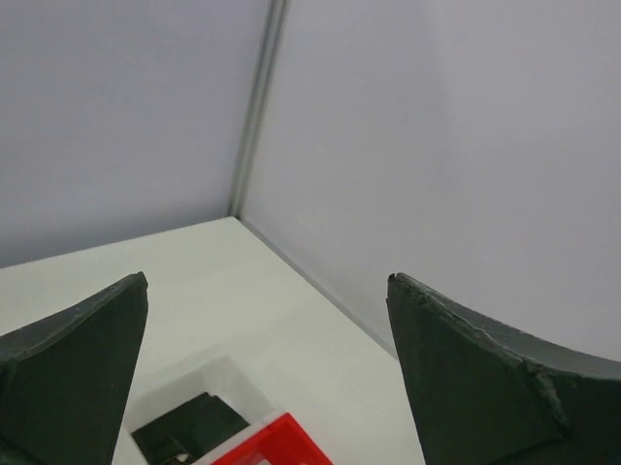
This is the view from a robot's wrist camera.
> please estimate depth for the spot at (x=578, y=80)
~53.5cm.
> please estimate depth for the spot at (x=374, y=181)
~75.1cm.
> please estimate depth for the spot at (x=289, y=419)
~50.1cm.
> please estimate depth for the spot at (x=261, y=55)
~84.6cm.
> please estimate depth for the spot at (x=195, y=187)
~91.6cm.
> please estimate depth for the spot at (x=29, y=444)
~7.2cm.
